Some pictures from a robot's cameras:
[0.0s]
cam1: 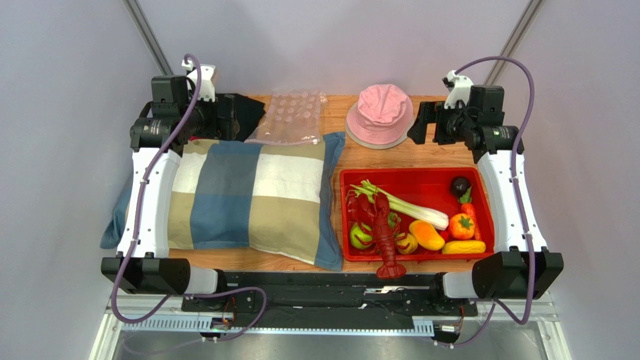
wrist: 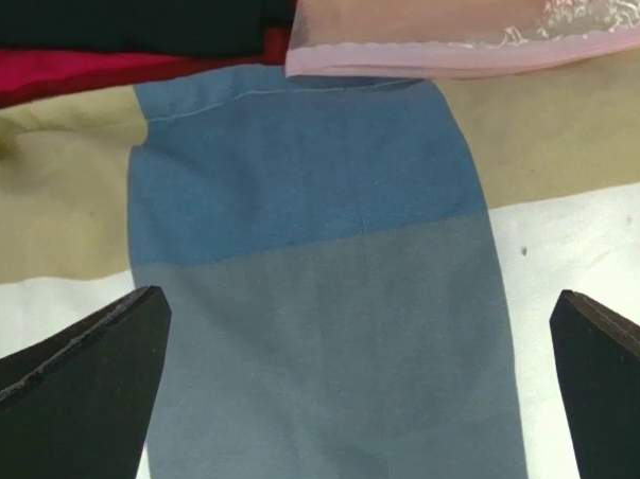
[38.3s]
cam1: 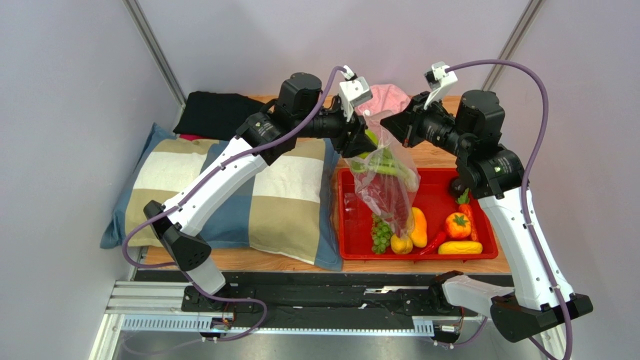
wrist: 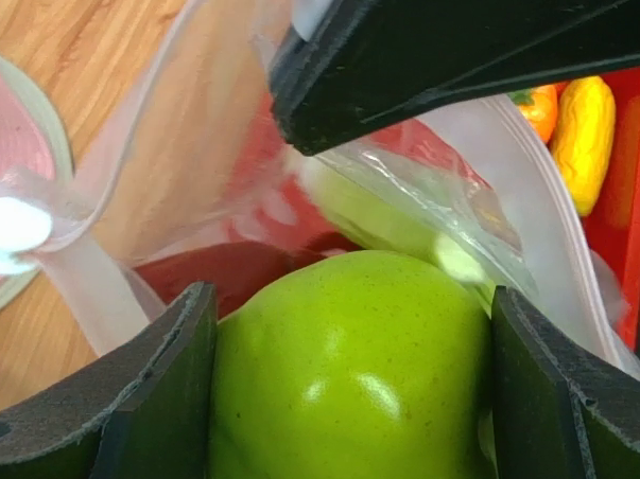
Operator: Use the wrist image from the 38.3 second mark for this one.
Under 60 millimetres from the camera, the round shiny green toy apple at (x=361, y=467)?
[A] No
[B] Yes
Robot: A
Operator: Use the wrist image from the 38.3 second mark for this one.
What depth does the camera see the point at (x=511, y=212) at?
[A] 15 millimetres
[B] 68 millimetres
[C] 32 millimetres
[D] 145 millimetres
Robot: D
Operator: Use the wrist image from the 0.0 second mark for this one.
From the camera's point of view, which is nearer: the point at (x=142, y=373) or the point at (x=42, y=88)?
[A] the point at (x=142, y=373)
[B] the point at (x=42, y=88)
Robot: A
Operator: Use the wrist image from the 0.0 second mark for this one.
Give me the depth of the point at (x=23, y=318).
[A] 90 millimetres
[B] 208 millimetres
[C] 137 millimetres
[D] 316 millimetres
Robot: D
